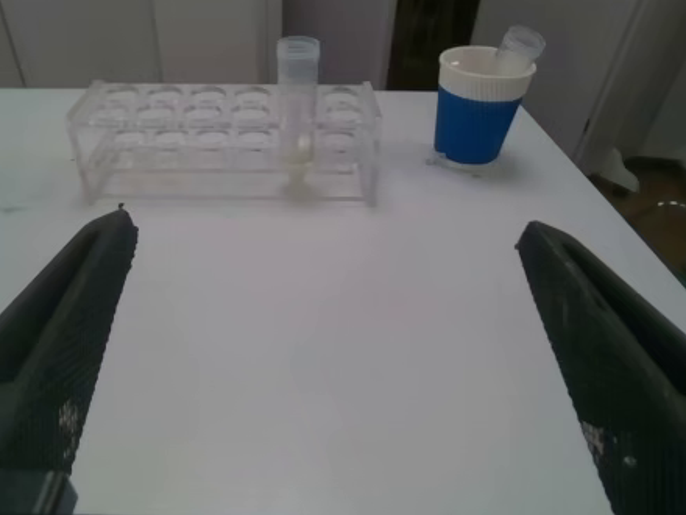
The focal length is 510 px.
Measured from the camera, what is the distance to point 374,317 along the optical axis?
321mm

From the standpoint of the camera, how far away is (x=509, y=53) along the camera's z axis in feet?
1.388

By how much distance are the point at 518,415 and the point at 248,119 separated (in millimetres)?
277

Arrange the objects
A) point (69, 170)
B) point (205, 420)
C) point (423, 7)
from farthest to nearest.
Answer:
point (423, 7) > point (69, 170) > point (205, 420)

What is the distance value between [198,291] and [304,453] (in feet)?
0.432

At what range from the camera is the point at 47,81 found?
51.92 inches

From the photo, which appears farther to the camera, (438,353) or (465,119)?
(465,119)

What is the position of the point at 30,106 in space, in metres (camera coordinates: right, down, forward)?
(-0.349, -0.169, 0.527)

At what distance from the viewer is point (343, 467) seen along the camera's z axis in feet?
0.801

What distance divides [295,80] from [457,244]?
6.62 inches

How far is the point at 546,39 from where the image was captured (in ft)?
4.997

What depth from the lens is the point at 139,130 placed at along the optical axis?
0.369 metres

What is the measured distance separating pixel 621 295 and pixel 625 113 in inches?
73.47

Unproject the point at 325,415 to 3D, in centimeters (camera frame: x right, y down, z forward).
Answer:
(-1.0, 8.2, 26.4)

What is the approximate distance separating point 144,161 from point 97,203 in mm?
54

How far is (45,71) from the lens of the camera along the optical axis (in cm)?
130.0

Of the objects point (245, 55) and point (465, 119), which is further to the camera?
point (245, 55)

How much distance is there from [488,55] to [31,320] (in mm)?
458

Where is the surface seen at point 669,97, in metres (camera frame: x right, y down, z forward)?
(1.093, -0.539, 1.828)

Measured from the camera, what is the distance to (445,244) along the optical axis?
1.262 ft

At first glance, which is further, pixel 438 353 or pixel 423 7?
pixel 423 7

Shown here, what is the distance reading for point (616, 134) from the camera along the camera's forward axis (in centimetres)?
174.6

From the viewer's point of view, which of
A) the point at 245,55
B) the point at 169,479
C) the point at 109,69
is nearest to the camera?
the point at 169,479
